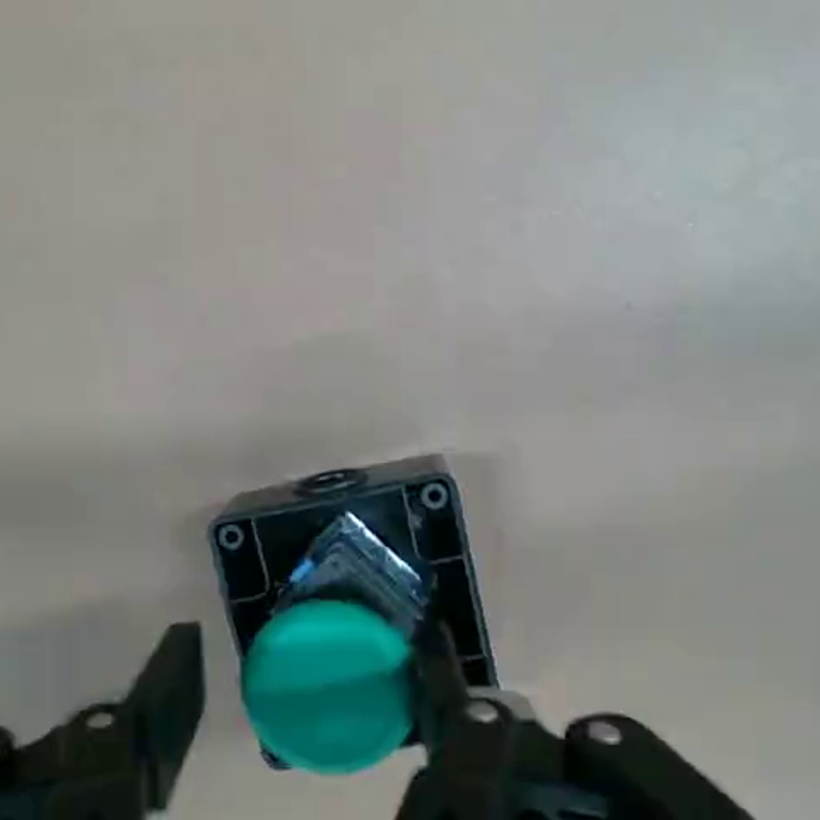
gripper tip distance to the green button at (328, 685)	0.017 m
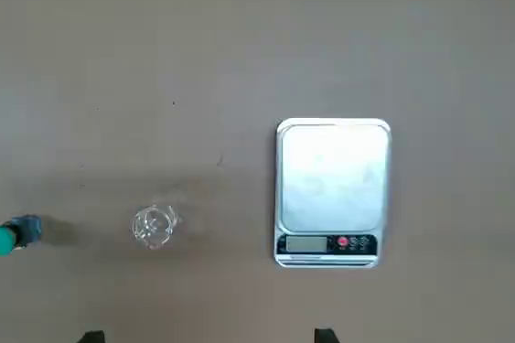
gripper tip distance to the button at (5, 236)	0.385 m
